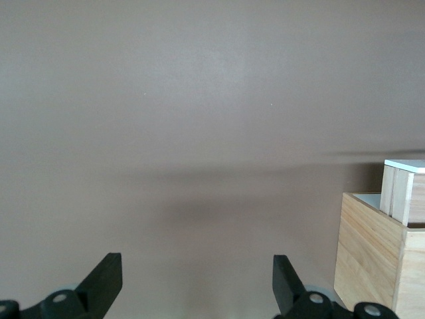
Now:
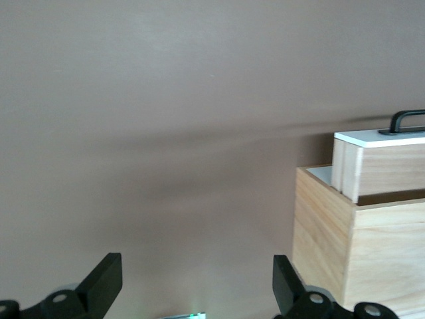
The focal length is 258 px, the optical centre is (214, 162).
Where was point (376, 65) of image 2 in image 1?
out of view
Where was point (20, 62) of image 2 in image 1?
[120, 84]
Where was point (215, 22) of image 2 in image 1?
[279, 60]
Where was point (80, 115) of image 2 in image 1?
[157, 129]
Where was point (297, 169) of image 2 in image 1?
[343, 194]
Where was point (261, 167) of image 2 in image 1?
[310, 189]
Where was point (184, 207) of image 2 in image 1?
[234, 219]
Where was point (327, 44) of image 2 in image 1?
[378, 83]
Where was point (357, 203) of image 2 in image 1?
[408, 226]
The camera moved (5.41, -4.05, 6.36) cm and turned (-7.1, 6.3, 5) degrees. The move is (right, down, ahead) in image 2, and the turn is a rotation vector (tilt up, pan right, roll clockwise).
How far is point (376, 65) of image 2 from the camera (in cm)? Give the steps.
Match in image 1: out of view, so can't triangulate
Depth by eye ~ 51.8 cm
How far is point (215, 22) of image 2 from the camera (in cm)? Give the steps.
Match in image 1: (279, 60)
Lens distortion: small
Corrected for the turn = (279, 60) rotated by (7.1, -6.3, -5) degrees = (242, 19)
Disparity in x = 242 - 215 = 27 px
Pixels from centre = 242 - 214 = 28 px
Depth = (focal length * move right - pixels from centre * move ahead) / disparity = (258 * 5.41 - 28 * 6.36) / 27 = (1395.78 - 178.08) / 27 = 1217.7 / 27 = 45.1 cm
